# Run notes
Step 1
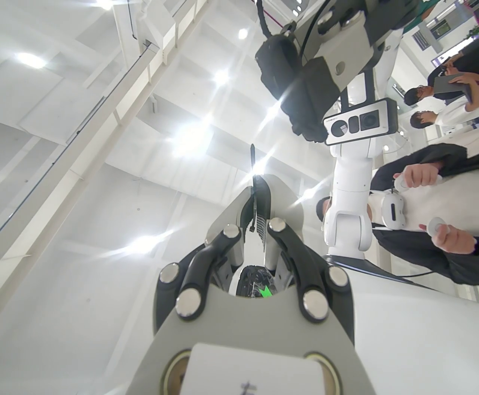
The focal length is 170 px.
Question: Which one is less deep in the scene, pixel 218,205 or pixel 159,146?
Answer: Pixel 159,146.

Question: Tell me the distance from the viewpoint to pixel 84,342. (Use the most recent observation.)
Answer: 3.32 m.

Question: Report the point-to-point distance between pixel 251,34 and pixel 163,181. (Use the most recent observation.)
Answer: 5.83 m.

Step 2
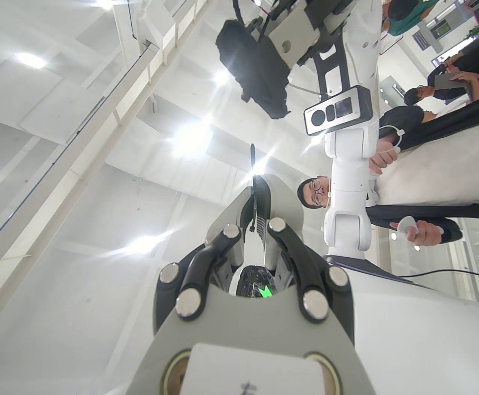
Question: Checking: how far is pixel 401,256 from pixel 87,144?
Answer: 8.34 m.

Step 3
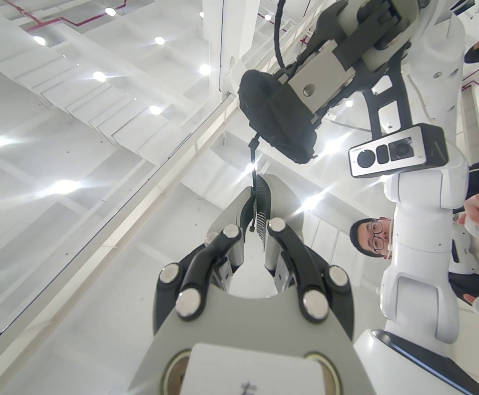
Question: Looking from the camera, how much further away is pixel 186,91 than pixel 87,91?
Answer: 1.10 m.

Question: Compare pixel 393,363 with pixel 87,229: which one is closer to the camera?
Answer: Pixel 393,363.

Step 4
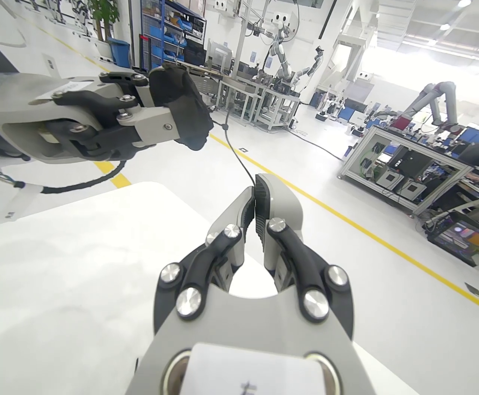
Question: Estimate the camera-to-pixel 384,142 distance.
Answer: 2.52 m.

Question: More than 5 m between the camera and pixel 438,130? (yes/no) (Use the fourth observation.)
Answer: No.

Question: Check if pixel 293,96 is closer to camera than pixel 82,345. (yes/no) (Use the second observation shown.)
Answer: No.

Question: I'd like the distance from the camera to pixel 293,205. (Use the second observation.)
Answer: 0.10 m.

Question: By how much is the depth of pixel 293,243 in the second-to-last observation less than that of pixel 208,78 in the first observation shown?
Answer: 5.35 m.

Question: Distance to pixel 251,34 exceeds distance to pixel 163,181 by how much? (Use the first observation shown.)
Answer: 1.21 m.

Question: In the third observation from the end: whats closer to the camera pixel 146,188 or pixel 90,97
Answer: Pixel 90,97.

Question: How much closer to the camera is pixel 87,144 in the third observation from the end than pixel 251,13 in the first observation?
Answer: 2.56 m.

